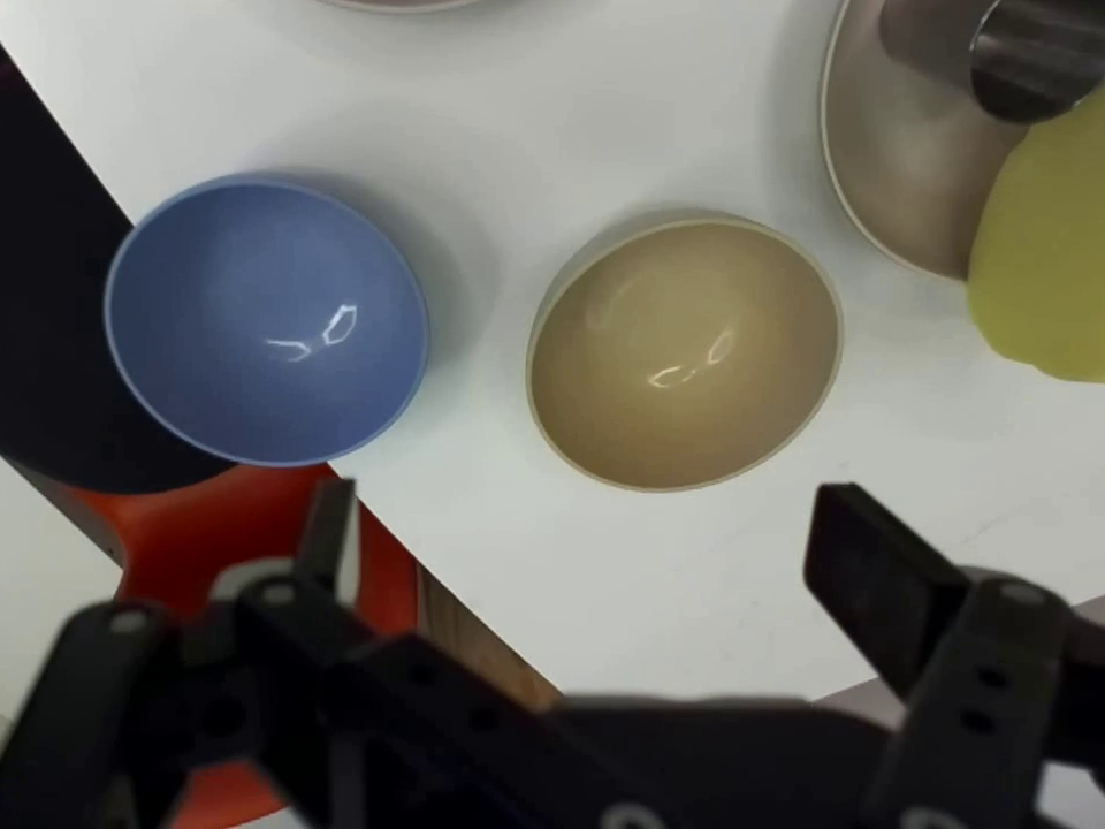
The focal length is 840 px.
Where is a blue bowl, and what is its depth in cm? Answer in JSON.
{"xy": [265, 322], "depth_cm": 45.9}
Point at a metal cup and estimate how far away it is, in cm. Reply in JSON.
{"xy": [1052, 58], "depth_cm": 31.8}
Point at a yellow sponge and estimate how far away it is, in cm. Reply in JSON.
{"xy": [1082, 265], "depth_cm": 32.9}
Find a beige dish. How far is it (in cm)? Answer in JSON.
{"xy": [916, 167], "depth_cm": 42.3}
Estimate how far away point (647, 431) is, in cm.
46.3
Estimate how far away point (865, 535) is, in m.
0.14
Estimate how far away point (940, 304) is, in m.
0.47
